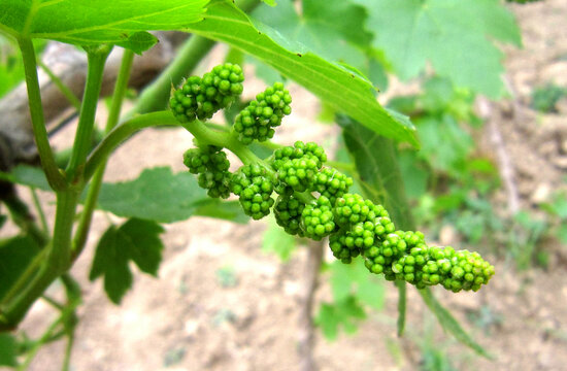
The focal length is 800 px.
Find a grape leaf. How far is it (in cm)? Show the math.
Location: (154, 196)
Endpoints: (98, 200), (205, 194)
Span in pixels = √((205 - 98)² + (200 - 194)²) = 107 px
Real span ≈ 3.5 cm
Depth = focal length × real span / span in pixels = 800 × 3.5 / 107 = 26.2 cm
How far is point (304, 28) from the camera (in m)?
0.331
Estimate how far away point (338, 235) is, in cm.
17.8
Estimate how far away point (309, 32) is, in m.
0.331
